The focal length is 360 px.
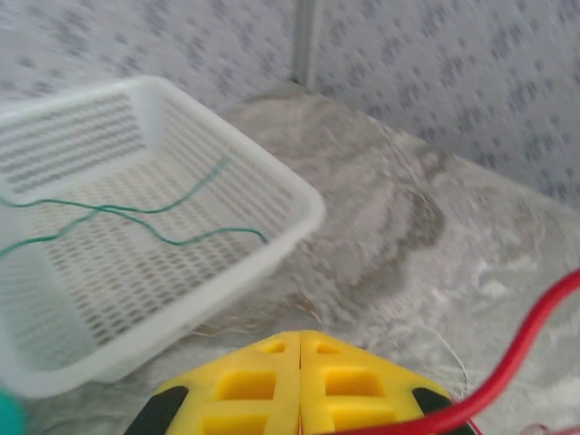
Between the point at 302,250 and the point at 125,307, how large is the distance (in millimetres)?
195

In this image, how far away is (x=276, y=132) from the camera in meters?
0.594

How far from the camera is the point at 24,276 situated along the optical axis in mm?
312

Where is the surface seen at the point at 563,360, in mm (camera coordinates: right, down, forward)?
(264, 140, 345)

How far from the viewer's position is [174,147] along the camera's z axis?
48.4 cm

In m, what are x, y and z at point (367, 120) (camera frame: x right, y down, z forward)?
(0.133, -0.178, 0.645)

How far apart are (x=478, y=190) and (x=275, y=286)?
0.343 meters

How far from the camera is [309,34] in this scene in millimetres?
711

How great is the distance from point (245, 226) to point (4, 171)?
284 millimetres

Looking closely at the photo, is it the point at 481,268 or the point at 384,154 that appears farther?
the point at 384,154

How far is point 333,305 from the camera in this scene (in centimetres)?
37.0

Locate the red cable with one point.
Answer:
(518, 345)

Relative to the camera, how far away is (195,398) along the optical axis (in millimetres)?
61

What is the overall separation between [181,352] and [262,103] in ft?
1.560

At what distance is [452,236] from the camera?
1.487 ft

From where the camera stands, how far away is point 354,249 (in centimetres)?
42.6

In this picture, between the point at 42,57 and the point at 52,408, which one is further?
the point at 42,57

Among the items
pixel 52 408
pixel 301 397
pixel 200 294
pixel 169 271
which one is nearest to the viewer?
pixel 301 397
